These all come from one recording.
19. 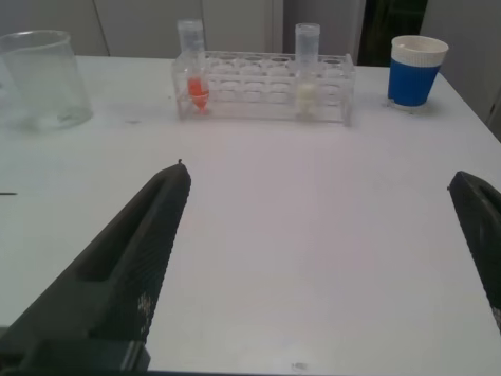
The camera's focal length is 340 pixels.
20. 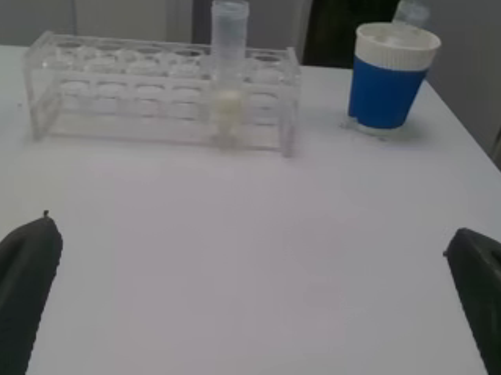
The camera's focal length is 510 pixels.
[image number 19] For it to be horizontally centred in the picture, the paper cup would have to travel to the left.
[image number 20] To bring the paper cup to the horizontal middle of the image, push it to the left.
